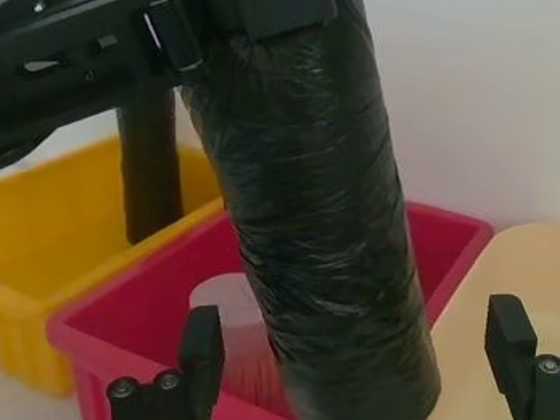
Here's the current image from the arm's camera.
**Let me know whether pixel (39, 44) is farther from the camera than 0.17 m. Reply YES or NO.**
NO.

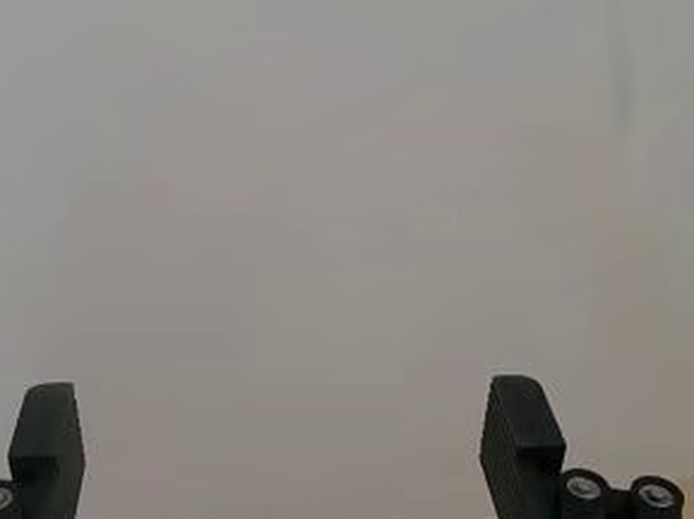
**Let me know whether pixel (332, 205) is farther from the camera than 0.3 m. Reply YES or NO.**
YES.

